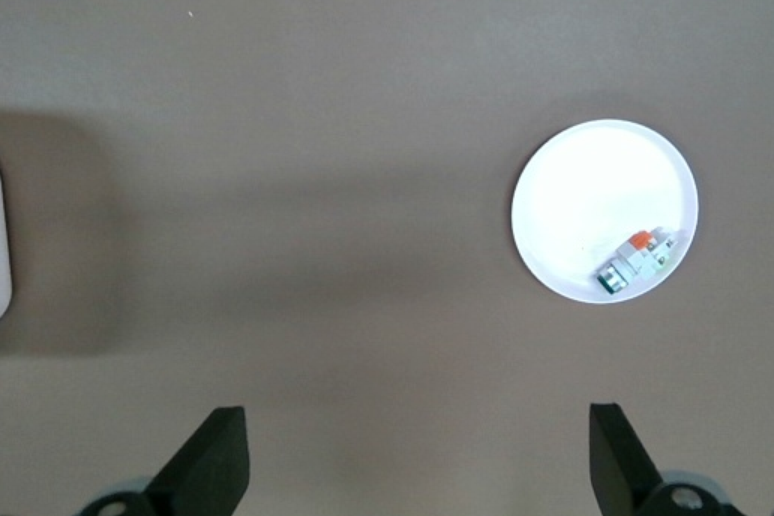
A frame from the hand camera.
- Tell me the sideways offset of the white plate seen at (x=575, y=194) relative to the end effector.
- 133 mm right
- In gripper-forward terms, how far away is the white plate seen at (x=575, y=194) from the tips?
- 419 mm
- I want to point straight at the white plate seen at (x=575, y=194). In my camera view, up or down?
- Up
